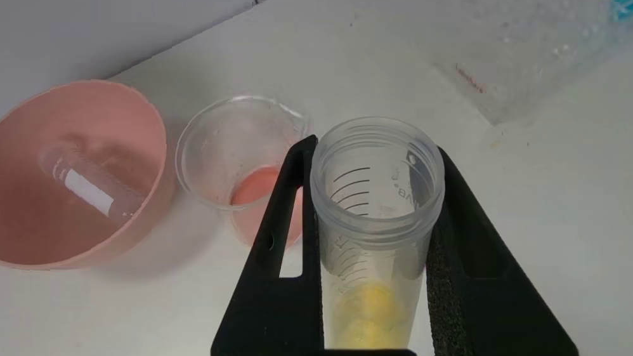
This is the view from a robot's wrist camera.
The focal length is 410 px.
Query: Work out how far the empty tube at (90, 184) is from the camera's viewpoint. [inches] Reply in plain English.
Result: The distance between the camera and the empty tube at (90, 184) comes out to 12.5 inches.
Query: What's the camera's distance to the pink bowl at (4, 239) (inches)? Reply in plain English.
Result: The pink bowl at (4, 239) appears at a camera distance of 11.7 inches.
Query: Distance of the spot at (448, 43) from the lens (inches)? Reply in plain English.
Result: The spot at (448, 43) sits 16.0 inches from the camera.
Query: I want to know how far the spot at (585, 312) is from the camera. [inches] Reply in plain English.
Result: Relative to the camera, the spot at (585, 312) sits at a depth of 11.6 inches.
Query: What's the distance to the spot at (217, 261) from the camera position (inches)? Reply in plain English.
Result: The spot at (217, 261) lies at roughly 13.5 inches from the camera.
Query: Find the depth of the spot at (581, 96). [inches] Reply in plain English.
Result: The distance between the camera and the spot at (581, 96) comes out to 14.5 inches.
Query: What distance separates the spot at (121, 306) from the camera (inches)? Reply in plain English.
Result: The distance between the camera and the spot at (121, 306) comes out to 13.3 inches.
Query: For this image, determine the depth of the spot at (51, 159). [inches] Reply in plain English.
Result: The distance between the camera and the spot at (51, 159) comes out to 13.2 inches.
